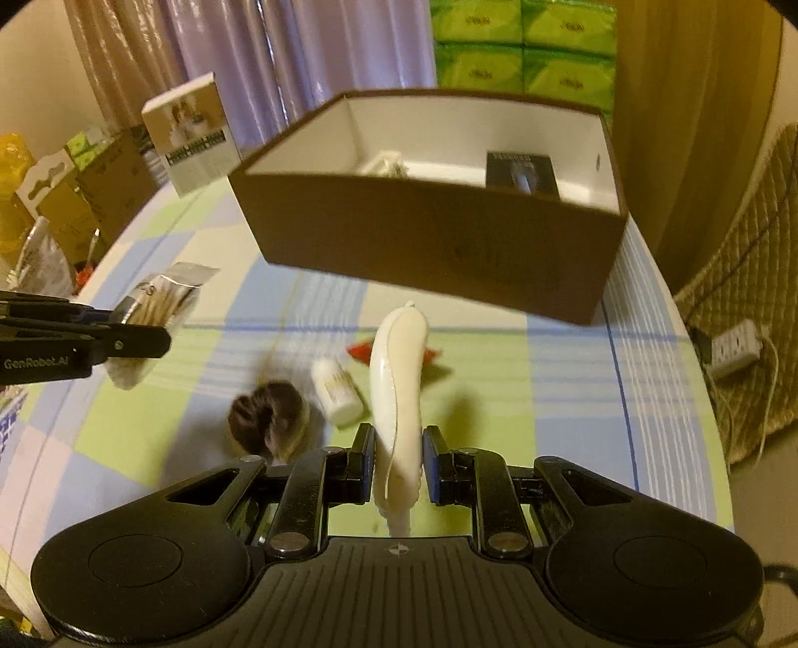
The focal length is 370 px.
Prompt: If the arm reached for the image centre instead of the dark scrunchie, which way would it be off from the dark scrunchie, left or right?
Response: right

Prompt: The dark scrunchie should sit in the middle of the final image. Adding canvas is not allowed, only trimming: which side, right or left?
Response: right

